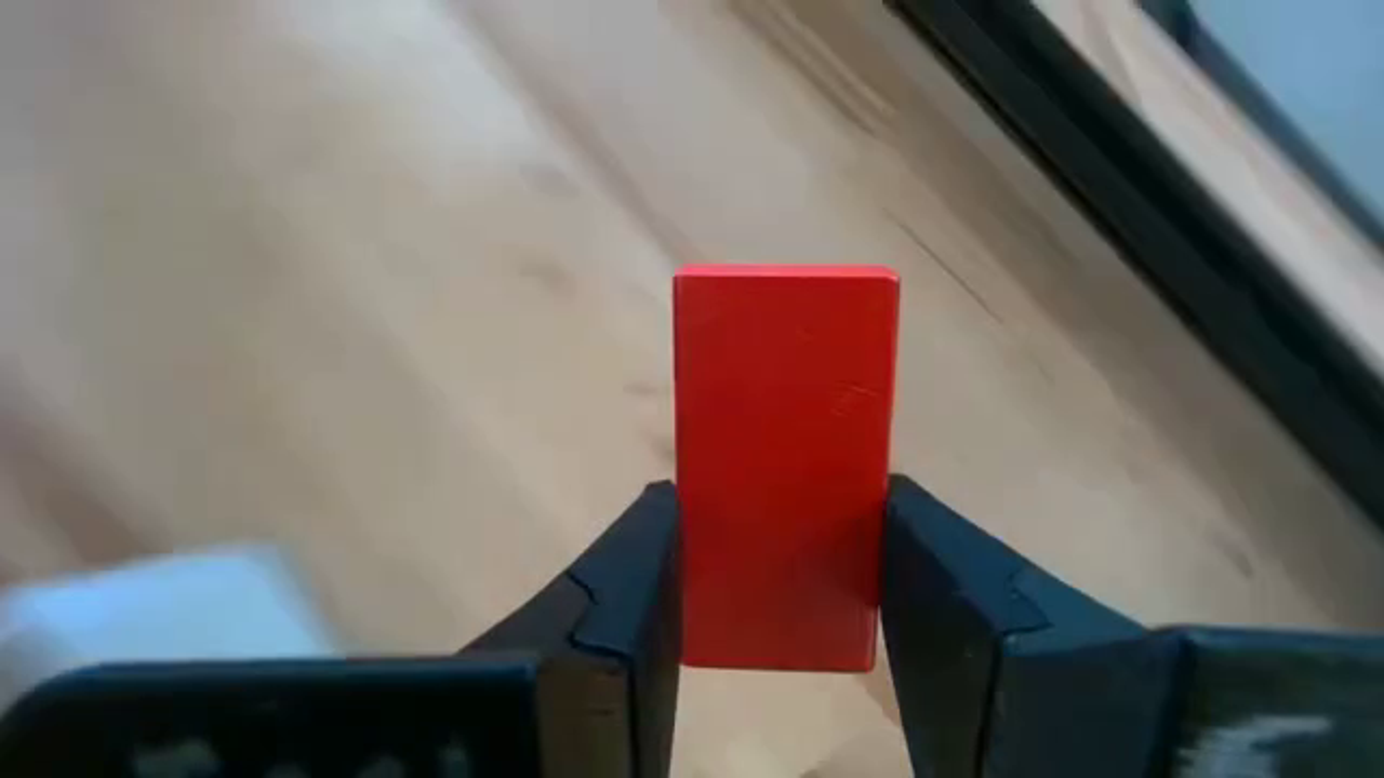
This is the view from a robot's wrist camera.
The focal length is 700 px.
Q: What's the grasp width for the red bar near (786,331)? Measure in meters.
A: approximately 0.028 meters
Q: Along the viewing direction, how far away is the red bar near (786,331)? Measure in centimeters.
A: approximately 9.1 centimeters
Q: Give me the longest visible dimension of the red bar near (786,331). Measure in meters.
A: approximately 0.056 meters
